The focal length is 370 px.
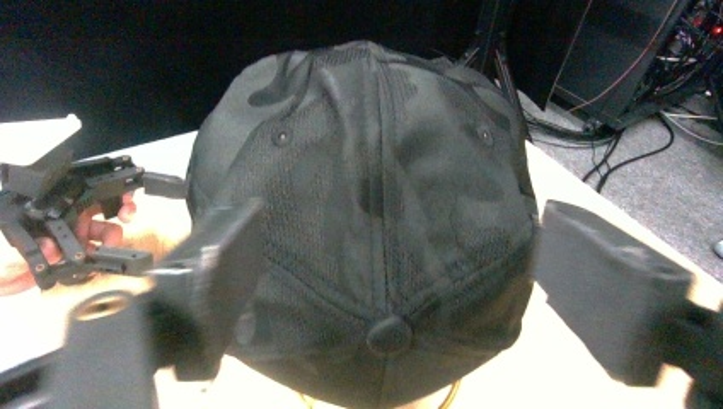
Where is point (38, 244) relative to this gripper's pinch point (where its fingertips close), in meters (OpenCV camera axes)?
(-0.258, 0.022, 0.172)

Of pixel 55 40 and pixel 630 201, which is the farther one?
pixel 630 201

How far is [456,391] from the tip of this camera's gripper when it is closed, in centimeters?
24.3

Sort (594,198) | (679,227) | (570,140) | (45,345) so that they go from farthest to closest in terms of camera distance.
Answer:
(570,140) > (679,227) > (594,198) > (45,345)

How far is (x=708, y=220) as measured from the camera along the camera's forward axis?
1217 millimetres

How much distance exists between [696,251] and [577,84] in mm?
718

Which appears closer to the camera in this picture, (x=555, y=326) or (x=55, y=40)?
(x=555, y=326)

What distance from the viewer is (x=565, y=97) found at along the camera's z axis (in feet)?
4.985

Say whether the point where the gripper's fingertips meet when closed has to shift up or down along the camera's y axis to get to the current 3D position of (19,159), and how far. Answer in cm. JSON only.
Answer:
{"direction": "up", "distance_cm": 4.2}

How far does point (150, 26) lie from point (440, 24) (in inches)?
37.34

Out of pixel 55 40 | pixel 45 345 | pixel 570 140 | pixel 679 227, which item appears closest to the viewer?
pixel 45 345

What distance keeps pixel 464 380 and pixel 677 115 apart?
1912 millimetres

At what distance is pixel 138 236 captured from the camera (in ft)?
1.342

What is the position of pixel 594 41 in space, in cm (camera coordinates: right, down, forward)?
(84.4, -59.0, 132.1)

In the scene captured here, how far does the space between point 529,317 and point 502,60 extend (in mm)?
1300

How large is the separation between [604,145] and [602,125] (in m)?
0.096

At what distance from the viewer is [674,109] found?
1636 millimetres

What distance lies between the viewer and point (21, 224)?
283mm

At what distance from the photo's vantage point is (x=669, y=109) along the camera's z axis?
1.635 m

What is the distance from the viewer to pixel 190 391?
30.0cm

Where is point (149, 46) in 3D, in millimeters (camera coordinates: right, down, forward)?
(-470, -354, 819)

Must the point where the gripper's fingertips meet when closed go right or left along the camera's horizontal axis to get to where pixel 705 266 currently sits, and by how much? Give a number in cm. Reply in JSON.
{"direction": "right", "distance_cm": 102.3}

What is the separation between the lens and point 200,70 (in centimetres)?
91.7

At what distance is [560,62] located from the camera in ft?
4.448

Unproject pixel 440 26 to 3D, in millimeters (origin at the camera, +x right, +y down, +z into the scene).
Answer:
(292, -646, 1328)

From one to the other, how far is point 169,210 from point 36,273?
0.532ft

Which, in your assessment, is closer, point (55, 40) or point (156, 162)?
point (156, 162)
